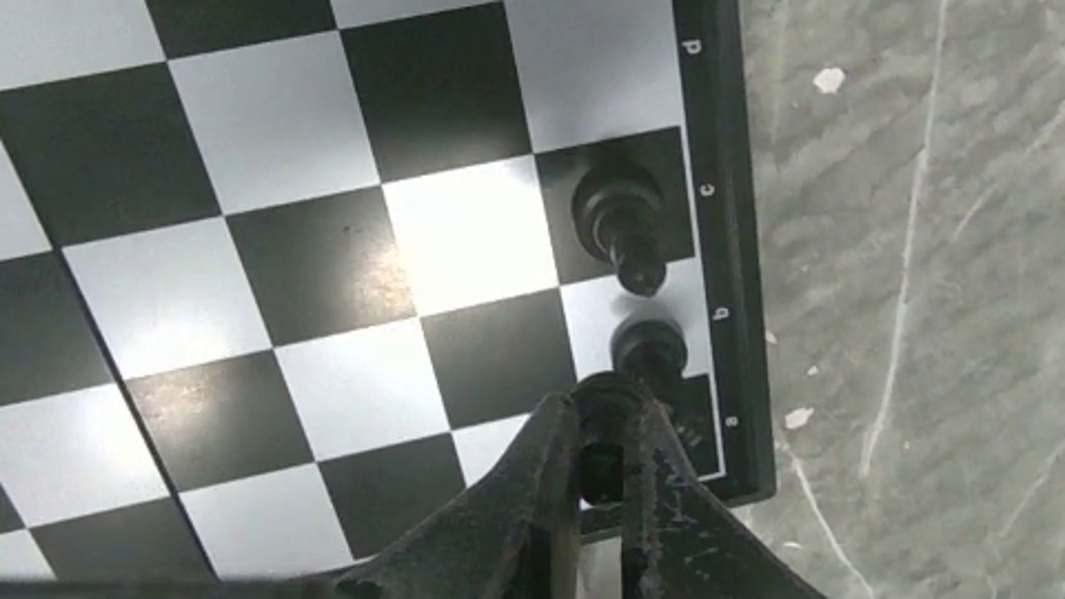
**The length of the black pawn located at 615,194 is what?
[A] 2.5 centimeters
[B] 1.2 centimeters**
A

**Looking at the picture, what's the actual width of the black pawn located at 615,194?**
1.7 centimeters.

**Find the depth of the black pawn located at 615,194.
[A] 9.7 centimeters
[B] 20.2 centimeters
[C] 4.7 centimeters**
B

